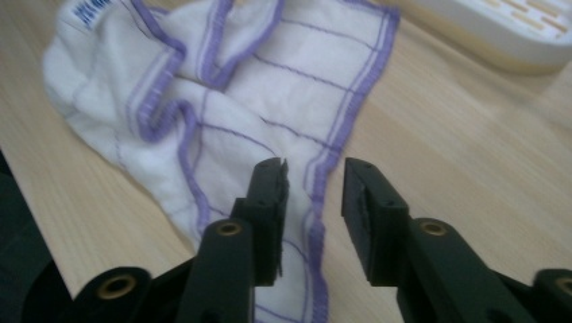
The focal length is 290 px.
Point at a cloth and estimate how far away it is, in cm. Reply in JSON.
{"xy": [211, 86], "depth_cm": 18.6}
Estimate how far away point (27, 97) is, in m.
0.202
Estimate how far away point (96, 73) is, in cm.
17.6
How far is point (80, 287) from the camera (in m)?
0.145
